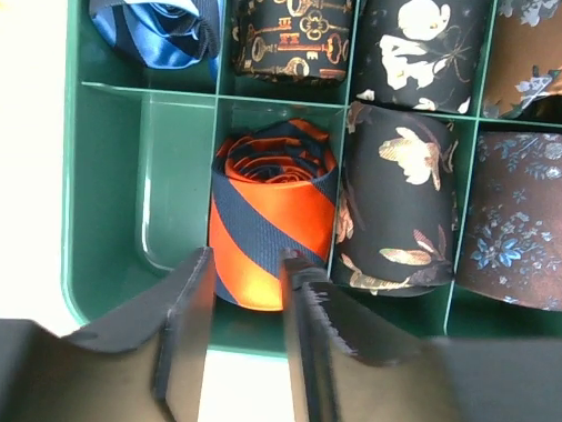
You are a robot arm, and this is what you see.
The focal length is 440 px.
I'm wondering how far pixel x=44, y=141 is from pixel x=160, y=229. Use millimetres. Number only.
Answer:
92
Which is closest to the camera between pixel x=33, y=79 and pixel x=408, y=291?
Answer:
pixel x=408, y=291
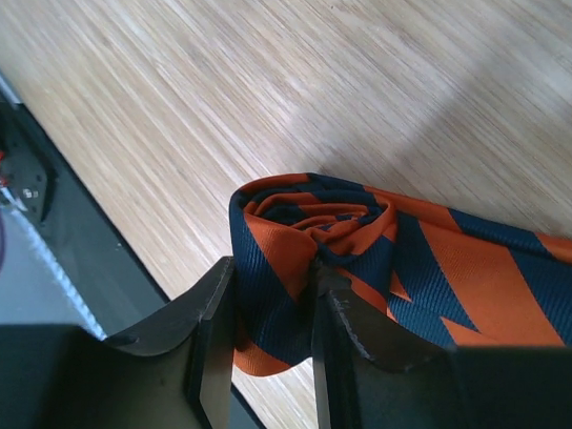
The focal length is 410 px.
I'm wondering how far pixel x=280, y=365 is from pixel x=205, y=423. Use millimetres. Number only.
Answer:
55
Which is closest to the camera between pixel x=205, y=423 and pixel x=102, y=205?
Answer:
pixel x=205, y=423
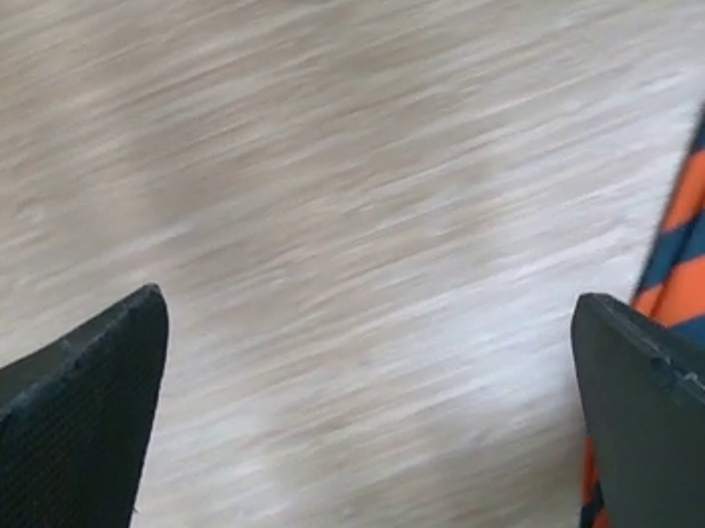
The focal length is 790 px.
I'm wondering how far pixel x=97, y=486 is from pixel x=348, y=183. Use millimetres. Number only.
Answer:
243
Which is closest to the camera between pixel x=97, y=486 and pixel x=653, y=145?
Answer:
pixel x=97, y=486
